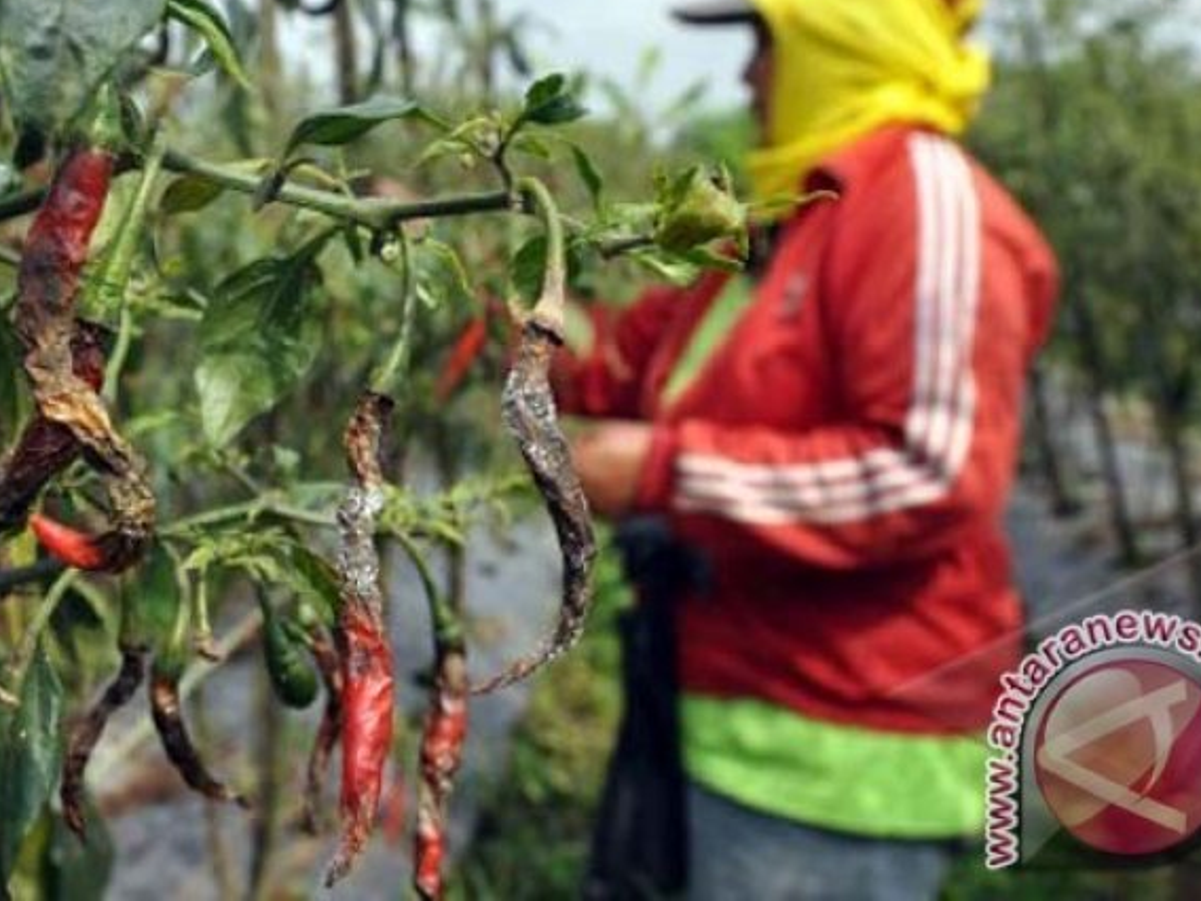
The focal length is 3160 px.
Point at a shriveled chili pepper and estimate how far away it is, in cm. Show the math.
Pixel: (550, 447)
Edges: (533, 180), (555, 654)
Size in pixels = sqrt((555 - 533)^2 + (654 - 180)^2) = 475 px
Actual size ≈ 10.2 cm
Depth = focal length * actual size / size in pixels = 3160 * 10.2 / 475 = 67.9 cm
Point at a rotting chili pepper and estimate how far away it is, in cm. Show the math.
Pixel: (362, 639)
Edges: (333, 885), (371, 390)
Size in pixels = sqrt((371 - 333)^2 + (885 - 390)^2) = 496 px
Actual size ≈ 11.3 cm
Depth = focal length * actual size / size in pixels = 3160 * 11.3 / 496 = 72.0 cm
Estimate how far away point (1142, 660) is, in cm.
81.7
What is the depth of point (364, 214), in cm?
71.9
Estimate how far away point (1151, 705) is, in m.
0.816
